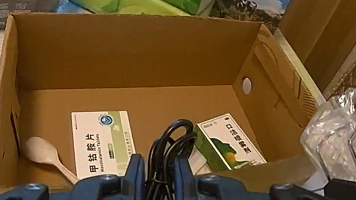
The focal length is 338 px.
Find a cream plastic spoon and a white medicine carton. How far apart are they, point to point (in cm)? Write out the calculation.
Cream plastic spoon: at (47, 152), depth ≈ 36.0 cm
White medicine carton: at (103, 143), depth ≈ 38.5 cm
Gap across the image ≈ 6.0 cm
Depth gap = 38.5 − 36.0 = 2.5 cm
Total distance = √(gap across the image² + depth gap²) = √(6.0² + 2.5²) = 6.5 cm
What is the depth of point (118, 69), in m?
0.453
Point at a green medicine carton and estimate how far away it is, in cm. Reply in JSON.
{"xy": [228, 148], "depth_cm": 41.4}
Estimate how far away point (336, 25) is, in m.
0.902
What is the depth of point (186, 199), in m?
0.099
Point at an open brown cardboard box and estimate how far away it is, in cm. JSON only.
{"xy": [122, 60], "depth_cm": 44.3}
